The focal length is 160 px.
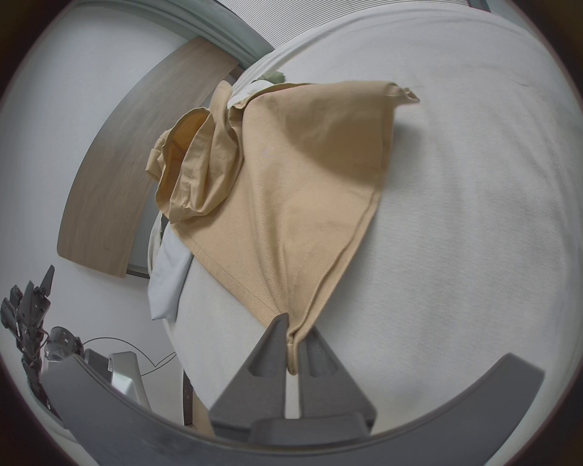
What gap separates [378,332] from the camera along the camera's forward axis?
6.6 centimetres

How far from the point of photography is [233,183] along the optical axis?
17.5 centimetres

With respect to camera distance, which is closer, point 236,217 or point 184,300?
point 236,217

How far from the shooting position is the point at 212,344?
14.4 centimetres

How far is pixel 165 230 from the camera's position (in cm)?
29.7

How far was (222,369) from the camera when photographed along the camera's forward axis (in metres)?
0.123

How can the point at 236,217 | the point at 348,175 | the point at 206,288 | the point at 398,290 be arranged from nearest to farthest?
1. the point at 398,290
2. the point at 348,175
3. the point at 236,217
4. the point at 206,288

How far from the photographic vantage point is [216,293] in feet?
0.530

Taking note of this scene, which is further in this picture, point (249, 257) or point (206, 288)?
point (206, 288)

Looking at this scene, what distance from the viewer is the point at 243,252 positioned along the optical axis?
13.9cm

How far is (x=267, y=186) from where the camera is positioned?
0.120 meters

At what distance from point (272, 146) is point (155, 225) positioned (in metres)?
0.650

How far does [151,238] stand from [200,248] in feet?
1.867

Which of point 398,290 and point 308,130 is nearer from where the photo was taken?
point 398,290

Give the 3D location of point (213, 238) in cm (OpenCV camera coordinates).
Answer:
(-8.8, 0.6, 17.0)

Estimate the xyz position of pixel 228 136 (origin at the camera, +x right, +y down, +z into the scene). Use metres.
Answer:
(-0.072, -0.113, 0.158)

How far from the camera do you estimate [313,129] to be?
0.101 m

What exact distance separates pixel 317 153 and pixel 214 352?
221 millimetres

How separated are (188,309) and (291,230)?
0.703 feet

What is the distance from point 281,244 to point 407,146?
0.113 m

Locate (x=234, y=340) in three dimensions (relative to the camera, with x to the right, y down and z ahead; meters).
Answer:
(-0.053, 0.100, 0.125)

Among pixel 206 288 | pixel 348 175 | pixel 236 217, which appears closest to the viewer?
pixel 348 175

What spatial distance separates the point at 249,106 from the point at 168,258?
11.64 inches
